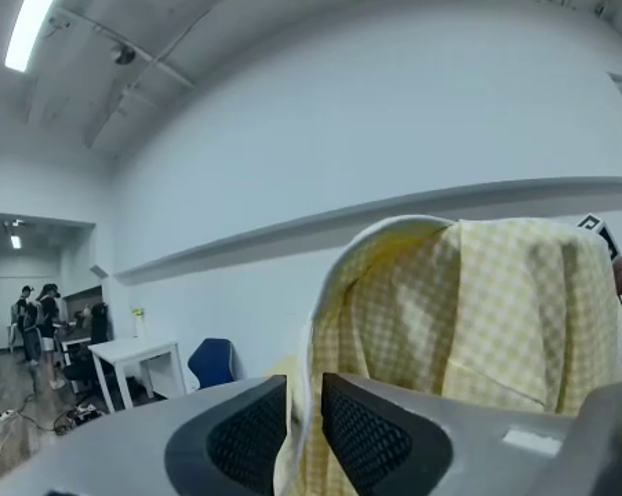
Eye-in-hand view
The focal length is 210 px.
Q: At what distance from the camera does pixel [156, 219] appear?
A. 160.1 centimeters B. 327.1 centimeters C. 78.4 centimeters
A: A
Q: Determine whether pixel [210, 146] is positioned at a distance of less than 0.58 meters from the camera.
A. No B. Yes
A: A
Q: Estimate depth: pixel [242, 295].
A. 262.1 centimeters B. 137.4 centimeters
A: B
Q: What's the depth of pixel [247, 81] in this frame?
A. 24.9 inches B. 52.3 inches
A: B
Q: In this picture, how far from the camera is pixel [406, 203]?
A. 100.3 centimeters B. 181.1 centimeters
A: A
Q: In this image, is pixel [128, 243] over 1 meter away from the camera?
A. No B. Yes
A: B
